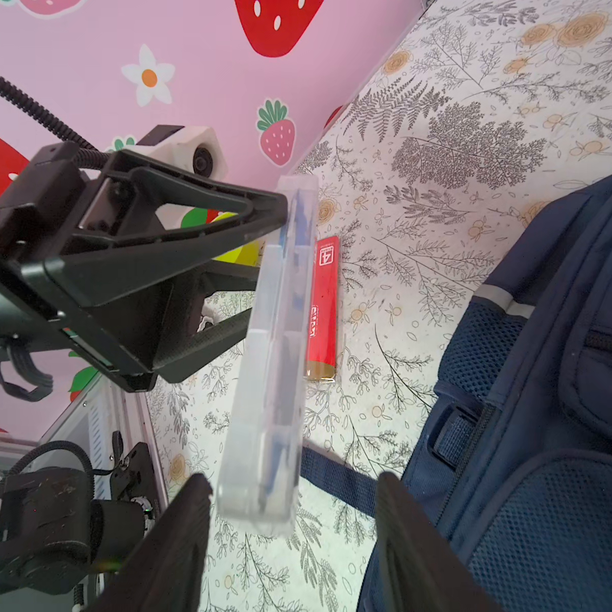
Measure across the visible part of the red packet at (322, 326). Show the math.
Real size ≈ 16.0 cm
Edge pixels: (320, 380), (326, 238)
Size in the image = √((326 - 320)² + (380 - 238)²) = 142 px
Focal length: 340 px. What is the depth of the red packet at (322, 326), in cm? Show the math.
Distance = focal length · real size / size in the image = 340 · 16.0 / 142 = 38.3 cm
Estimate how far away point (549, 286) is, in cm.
20.5
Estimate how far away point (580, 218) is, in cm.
22.7
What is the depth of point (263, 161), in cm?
56.6
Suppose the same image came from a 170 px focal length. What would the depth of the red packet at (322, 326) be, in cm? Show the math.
Distance = focal length · real size / size in the image = 170 · 16.0 / 142 = 19.2 cm
